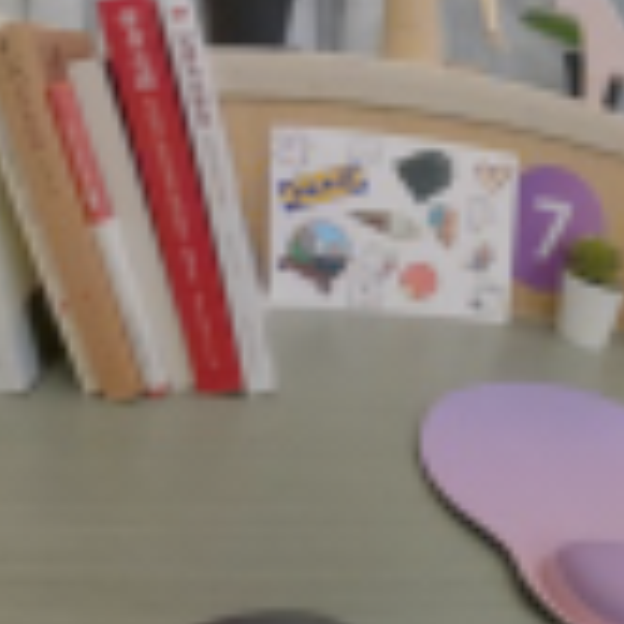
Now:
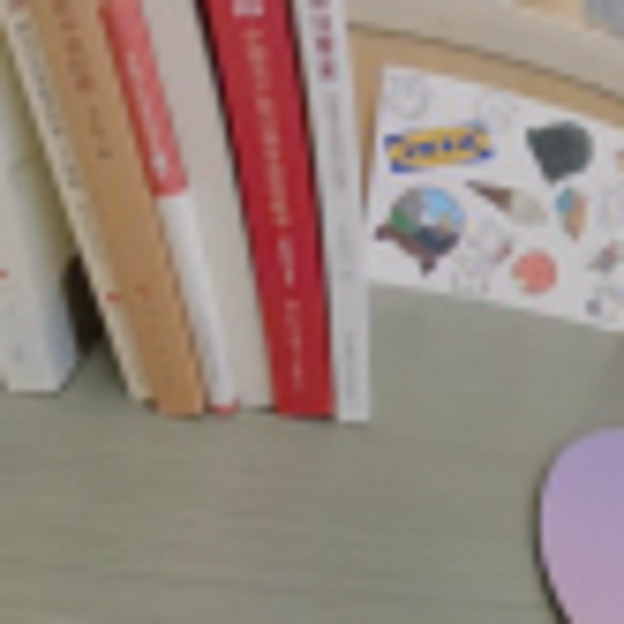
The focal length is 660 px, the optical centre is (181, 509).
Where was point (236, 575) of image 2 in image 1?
[169, 490]
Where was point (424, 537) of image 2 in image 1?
[321, 459]
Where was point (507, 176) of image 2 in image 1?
[382, 202]
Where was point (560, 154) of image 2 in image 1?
[426, 177]
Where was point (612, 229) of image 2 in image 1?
[481, 233]
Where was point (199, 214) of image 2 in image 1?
[123, 235]
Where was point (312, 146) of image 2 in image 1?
[198, 176]
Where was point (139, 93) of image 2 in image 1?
[74, 150]
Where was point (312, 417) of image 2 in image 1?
[226, 392]
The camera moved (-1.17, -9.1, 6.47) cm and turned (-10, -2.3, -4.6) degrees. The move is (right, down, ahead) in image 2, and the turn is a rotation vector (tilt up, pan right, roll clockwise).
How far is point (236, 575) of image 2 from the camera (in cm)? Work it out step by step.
In image 1: (169, 490)
Lens distortion: small
Corrected for the turn = (169, 490) rotated by (10, 2.3, 4.6) degrees = (202, 373)
Shift in y = 373 - 575 = -202 px
Pixels from centre = 373 - 509 = -136 px
Depth = (focal length * move down - pixels from centre * move ahead) / shift = (660 * (-9.1) - (-136) * 6.47) / (-202) = (-6006 - (-879.92)) / (-202) = -5126.08 / (-202) = 25.4 cm
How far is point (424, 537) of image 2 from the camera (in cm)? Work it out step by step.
In image 1: (321, 459)
Lens distortion: too large to triangulate
Estimated depth ≈ 26.8 cm
